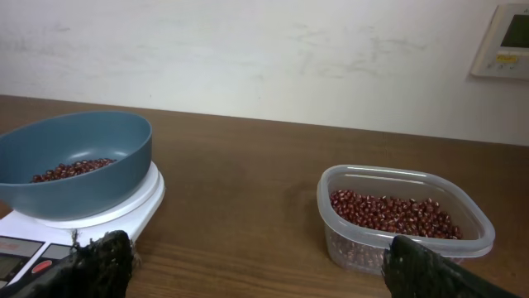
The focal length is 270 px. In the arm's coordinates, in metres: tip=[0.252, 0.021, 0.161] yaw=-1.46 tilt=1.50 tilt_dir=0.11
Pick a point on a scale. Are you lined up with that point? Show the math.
Scale: at (35, 239)
Going straight down, the gripper lands: below the picture
Offset right in the picture: about -0.231 m
Offset up in the picture: about 0.127 m
Picture right, in the arm's axes = (cos(yaw), sin(yaw)) = (cos(-1.46), sin(-1.46)) = (0.111, -0.994)
Picture up, in the arm's axes = (-sin(yaw), cos(yaw)) = (0.994, 0.111)
Move = offset right * picture right + offset up * picture up = -0.231 * (0.111, -0.994) + 0.127 * (0.994, 0.111) = (0.101, 0.244) m
New position = tip + move = (0.252, 0.021) + (0.101, 0.244) = (0.353, 0.265) m
Length of the move = sqrt(0.101^2 + 0.244^2) = 0.264 m
Lined up (within 0.02 m)? 0.264 >= 0.02, so no
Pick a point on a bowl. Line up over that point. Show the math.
Bowl: at (72, 137)
Going straight down, the gripper lands: below the picture
Offset right in the picture: about -0.257 m
Offset up in the picture: about 0.253 m
Picture right, in the arm's axes = (cos(yaw), sin(yaw)) = (cos(-1.46), sin(-1.46)) = (0.111, -0.994)
Picture up, in the arm's axes = (-sin(yaw), cos(yaw)) = (0.994, 0.111)
Move = offset right * picture right + offset up * picture up = -0.257 * (0.111, -0.994) + 0.253 * (0.994, 0.111) = (0.223, 0.284) m
New position = tip + move = (0.252, 0.021) + (0.223, 0.284) = (0.475, 0.305) m
Length of the move = sqrt(0.223^2 + 0.284^2) = 0.361 m
Already lined up (within 0.02 m)? 0.361 >= 0.02, so no
